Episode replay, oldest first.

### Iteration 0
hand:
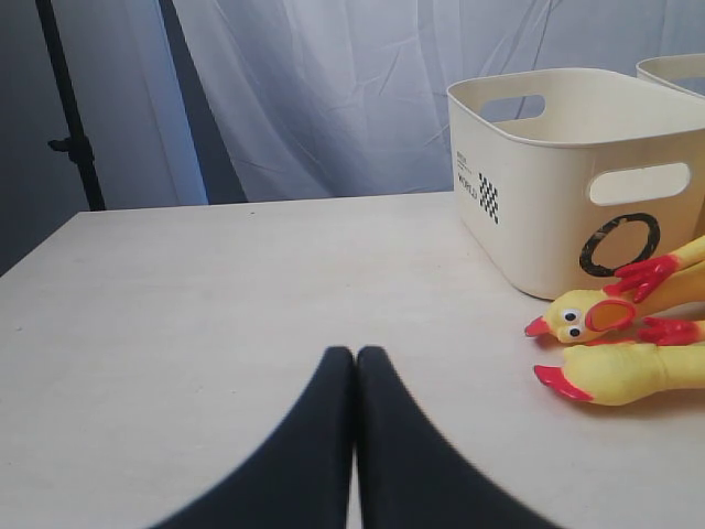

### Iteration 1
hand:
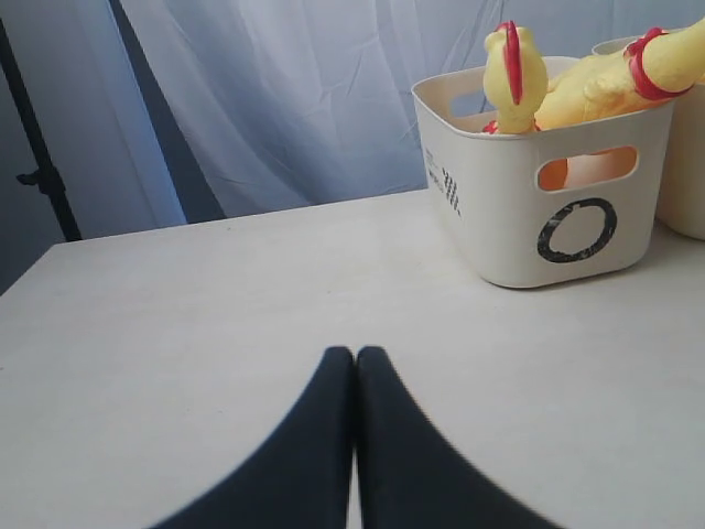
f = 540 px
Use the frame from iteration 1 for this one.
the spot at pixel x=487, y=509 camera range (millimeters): 62
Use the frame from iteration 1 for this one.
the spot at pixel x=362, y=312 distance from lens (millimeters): 481
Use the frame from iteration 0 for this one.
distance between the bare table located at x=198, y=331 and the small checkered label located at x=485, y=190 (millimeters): 280
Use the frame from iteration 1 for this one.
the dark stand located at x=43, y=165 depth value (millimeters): 773
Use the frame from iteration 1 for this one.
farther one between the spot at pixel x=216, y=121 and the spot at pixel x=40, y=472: spot at pixel x=216, y=121
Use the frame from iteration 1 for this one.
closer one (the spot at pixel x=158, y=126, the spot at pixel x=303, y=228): spot at pixel x=303, y=228
